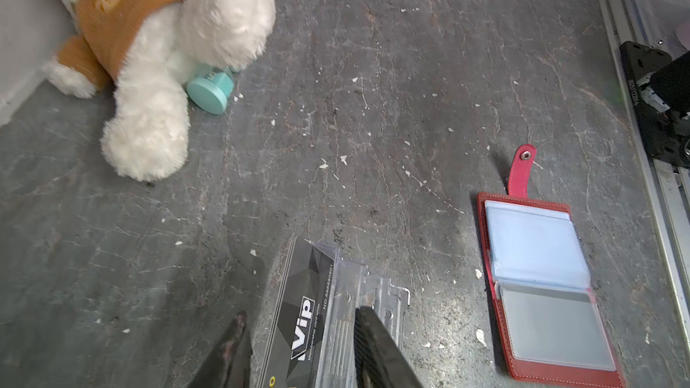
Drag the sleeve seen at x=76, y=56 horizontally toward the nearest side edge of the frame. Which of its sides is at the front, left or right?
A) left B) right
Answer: A)
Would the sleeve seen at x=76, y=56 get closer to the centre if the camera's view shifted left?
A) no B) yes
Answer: B)
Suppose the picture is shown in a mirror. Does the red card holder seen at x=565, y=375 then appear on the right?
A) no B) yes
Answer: A)
